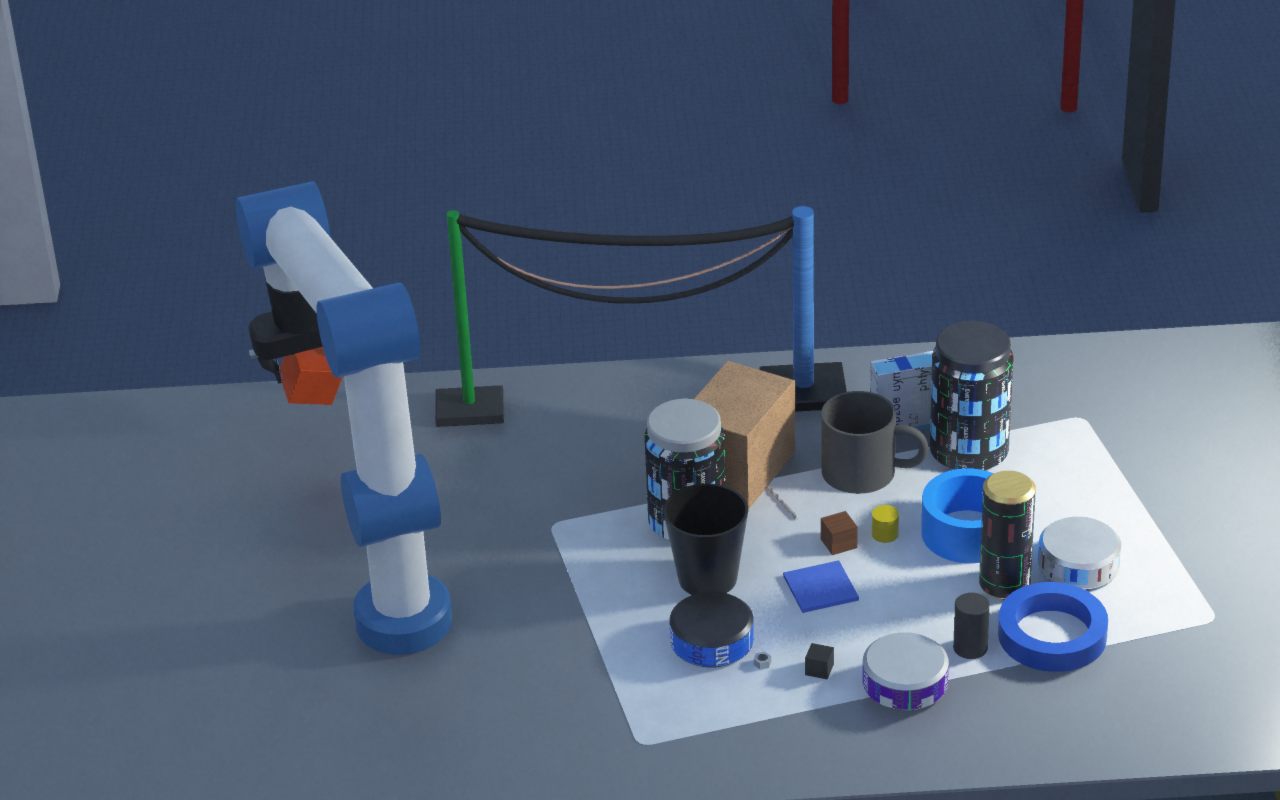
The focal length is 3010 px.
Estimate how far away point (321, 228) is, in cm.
307.5
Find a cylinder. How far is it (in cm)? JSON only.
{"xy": [971, 625], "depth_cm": 299.8}
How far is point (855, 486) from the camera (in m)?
3.238
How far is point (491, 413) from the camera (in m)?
3.358
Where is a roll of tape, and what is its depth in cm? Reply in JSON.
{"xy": [946, 501], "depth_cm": 319.9}
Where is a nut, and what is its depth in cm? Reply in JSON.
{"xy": [762, 663], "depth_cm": 302.0}
